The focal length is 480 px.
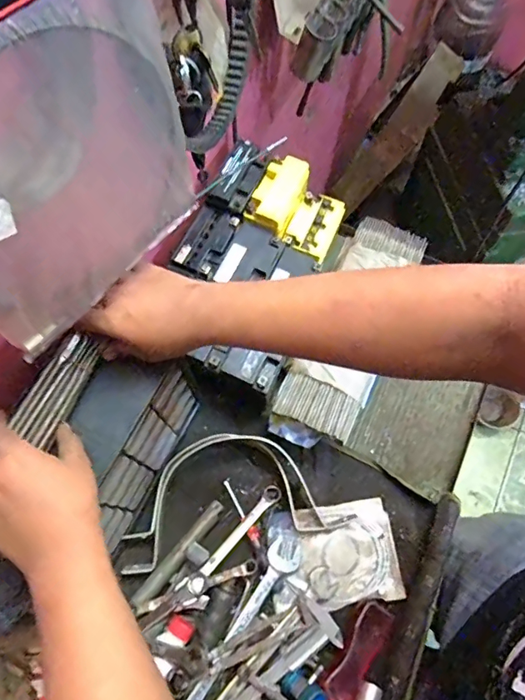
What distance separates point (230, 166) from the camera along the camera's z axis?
71.3 centimetres

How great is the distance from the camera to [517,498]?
1.333 metres

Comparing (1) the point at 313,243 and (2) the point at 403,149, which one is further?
(2) the point at 403,149

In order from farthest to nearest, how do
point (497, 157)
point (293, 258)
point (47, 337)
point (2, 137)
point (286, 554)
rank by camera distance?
point (497, 157)
point (293, 258)
point (286, 554)
point (47, 337)
point (2, 137)

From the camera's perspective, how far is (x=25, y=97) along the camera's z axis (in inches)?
11.29

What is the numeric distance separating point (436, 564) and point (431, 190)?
3.608 feet

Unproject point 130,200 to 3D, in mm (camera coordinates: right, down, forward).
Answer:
(-111, -125, 402)

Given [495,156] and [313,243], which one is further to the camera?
[495,156]

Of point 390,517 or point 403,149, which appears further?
point 403,149

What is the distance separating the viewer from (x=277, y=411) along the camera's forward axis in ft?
2.061

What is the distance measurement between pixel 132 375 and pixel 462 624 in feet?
1.538

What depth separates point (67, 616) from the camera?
0.320m

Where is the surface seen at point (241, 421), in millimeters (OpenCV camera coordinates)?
(-30, 100, 666)

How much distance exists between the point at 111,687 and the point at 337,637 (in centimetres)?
35.2

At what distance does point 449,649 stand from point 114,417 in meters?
0.459

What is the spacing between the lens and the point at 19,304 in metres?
0.363

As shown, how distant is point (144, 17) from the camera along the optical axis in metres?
0.320

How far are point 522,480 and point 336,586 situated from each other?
39.61 inches

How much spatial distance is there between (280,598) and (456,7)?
1848 millimetres

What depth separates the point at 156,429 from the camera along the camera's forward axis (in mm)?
570

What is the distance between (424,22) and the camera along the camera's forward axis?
5.632ft

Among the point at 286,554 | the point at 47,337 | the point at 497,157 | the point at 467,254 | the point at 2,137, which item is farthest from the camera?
the point at 467,254

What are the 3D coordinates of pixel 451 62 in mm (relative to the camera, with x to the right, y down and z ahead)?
(550, -836, 1388)
